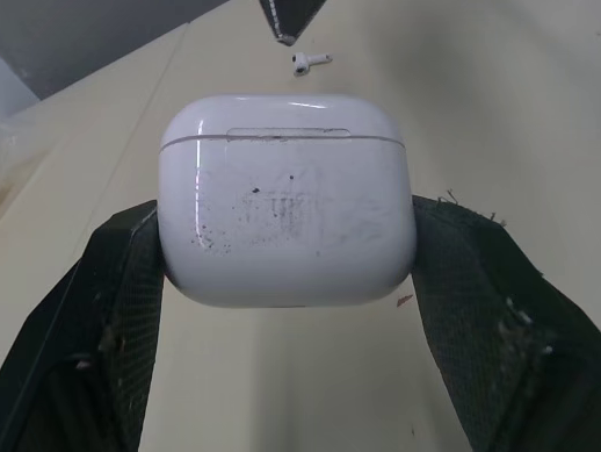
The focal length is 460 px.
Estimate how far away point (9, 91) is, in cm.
86.0
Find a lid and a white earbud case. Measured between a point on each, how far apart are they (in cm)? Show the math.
Lid: at (219, 115), depth ≈ 9.2 cm
White earbud case: at (287, 196), depth ≈ 8.5 cm
Offset in the image plane ≈ 2.1 cm
Depth offset = 9.2 − 8.5 = 0.7 cm
Straight-line distance = √(offset in the image plane² + depth offset²) = √(2.1² + 0.7²) = 2.2 cm
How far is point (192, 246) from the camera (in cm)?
8.3
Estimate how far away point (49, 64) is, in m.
0.86
